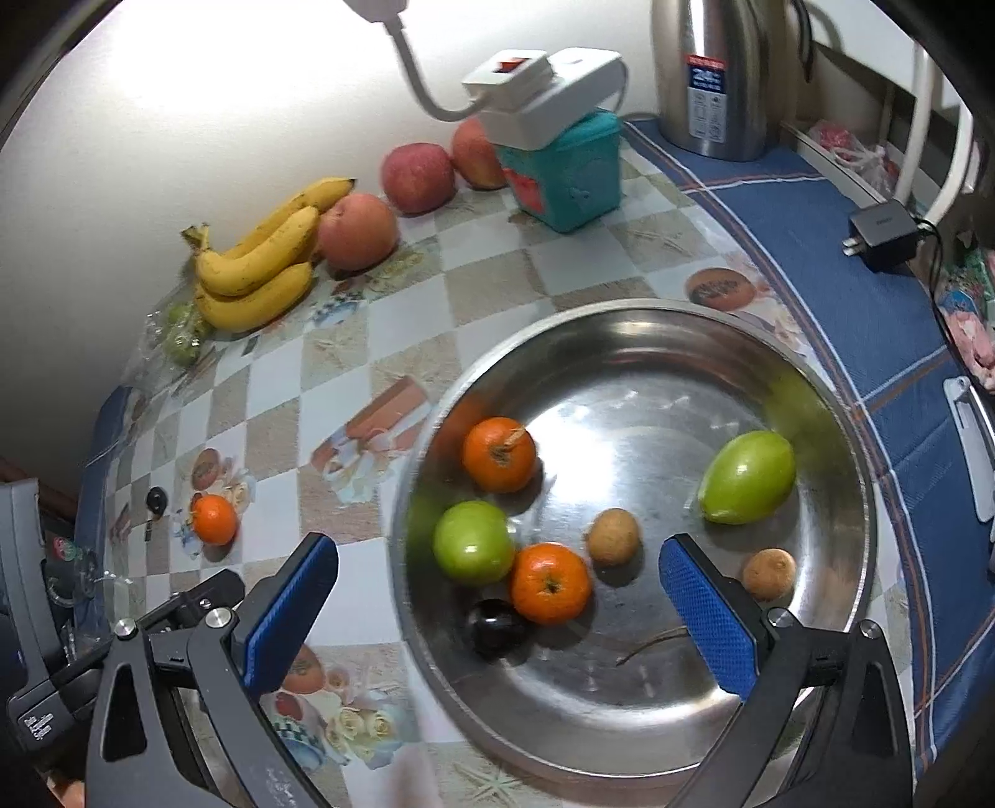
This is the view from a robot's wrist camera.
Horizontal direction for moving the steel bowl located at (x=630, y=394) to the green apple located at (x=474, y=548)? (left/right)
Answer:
left
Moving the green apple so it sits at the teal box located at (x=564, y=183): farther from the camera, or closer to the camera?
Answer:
farther
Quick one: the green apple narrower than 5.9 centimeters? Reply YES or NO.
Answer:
YES
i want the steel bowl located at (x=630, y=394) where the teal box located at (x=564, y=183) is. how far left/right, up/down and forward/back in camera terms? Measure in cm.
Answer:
left by 2.6 centimeters, up by 15.0 centimeters, forward by 2.3 centimeters
